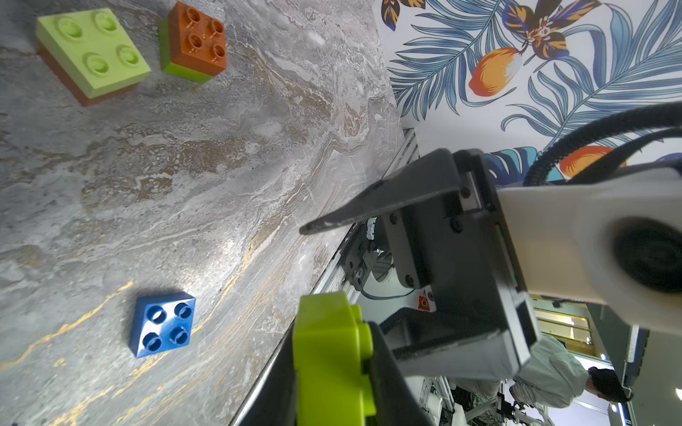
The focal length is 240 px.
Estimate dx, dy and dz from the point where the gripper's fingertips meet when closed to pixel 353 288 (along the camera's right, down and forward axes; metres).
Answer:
(0.027, 0.076, 0.274)

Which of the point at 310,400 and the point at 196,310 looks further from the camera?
the point at 196,310

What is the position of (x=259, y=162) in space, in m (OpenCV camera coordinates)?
(-0.079, -0.038, 0.246)

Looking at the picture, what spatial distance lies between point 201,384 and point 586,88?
677 mm

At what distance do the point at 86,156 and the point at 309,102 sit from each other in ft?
0.71

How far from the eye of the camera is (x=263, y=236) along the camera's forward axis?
0.25 m

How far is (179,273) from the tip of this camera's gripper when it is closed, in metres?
0.15

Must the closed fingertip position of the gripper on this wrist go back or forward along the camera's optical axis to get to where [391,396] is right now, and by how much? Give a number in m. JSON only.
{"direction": "back", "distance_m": 0.034}

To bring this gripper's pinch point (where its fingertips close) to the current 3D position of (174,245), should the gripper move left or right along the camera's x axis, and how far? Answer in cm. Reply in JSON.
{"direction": "left", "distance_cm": 12.6}

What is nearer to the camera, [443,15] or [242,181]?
[242,181]

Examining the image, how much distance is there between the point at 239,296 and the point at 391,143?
394 mm

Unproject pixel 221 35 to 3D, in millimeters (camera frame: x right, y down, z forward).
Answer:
(-84, -114, 175)

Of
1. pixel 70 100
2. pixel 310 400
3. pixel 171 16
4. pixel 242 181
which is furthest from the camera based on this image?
pixel 242 181

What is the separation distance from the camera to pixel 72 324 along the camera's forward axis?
0.14 m

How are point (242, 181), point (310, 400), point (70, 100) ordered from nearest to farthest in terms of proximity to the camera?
1. point (310, 400)
2. point (70, 100)
3. point (242, 181)

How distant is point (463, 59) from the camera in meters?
0.47

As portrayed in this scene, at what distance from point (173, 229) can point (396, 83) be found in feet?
1.73

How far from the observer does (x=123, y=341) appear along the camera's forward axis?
0.533ft

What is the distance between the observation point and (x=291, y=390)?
0.221 feet

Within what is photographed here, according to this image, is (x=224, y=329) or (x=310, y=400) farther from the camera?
(x=224, y=329)

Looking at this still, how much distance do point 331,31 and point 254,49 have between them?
0.489 ft

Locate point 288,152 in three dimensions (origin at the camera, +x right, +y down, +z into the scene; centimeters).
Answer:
(-5.5, -5.3, 27.6)

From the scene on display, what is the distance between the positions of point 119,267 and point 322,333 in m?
0.17

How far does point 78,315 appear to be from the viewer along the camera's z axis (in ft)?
0.48

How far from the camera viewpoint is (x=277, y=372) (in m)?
0.07

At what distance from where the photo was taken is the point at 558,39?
39.7 centimetres

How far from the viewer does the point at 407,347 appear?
0.12 meters
